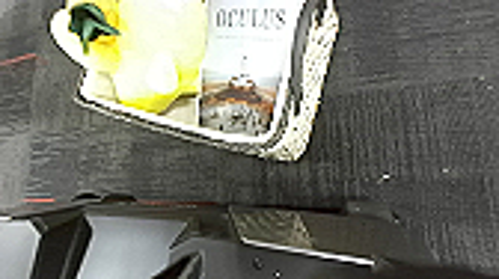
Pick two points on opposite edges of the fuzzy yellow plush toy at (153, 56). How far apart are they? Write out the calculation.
Real size ≈ 20.7 cm
Edge pixels: (69, 56), (203, 56)
Size in the image = 203 − 69 = 134 px
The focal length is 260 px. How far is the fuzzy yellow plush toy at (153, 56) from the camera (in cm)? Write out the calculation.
Depth = focal length × real size / size in the image = 260 × 20.7 / 134 = 40.2 cm
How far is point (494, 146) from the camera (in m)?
0.38
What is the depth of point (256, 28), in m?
0.42
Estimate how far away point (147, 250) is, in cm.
32.5
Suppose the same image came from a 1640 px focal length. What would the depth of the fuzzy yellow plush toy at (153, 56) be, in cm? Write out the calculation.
Depth = focal length × real size / size in the image = 1640 × 20.7 / 134 = 253.3 cm
